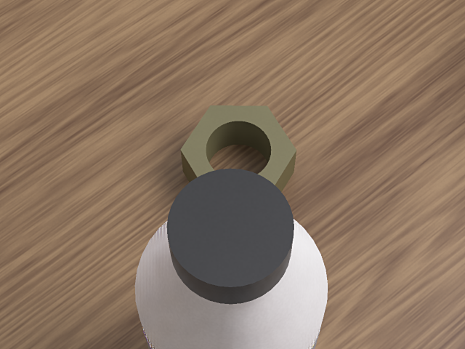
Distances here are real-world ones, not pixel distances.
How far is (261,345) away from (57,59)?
0.206 m

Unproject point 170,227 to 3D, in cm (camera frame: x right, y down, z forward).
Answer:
(-1.5, 1.2, 23.3)

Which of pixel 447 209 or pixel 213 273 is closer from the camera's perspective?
pixel 213 273

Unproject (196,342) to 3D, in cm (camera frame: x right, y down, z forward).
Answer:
(-0.9, 4.3, 25.5)

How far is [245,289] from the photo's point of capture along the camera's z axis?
230 millimetres

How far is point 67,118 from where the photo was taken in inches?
16.07

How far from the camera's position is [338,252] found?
383mm

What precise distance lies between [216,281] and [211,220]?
1.5cm

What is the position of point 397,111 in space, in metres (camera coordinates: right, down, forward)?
(0.068, -0.026, 0.409)

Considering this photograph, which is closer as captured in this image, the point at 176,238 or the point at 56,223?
the point at 176,238

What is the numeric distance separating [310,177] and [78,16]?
12.5cm

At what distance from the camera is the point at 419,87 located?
414 millimetres

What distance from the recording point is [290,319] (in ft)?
0.839

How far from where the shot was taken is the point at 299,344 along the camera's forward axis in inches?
10.36

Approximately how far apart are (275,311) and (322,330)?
0.409 feet

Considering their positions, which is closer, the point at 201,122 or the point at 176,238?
the point at 176,238

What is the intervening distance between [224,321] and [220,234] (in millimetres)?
27

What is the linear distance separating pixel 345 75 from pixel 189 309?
19.2 centimetres

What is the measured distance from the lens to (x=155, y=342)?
0.266 metres

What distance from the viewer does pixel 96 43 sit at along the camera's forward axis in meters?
0.423

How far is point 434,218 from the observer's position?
1.277 ft
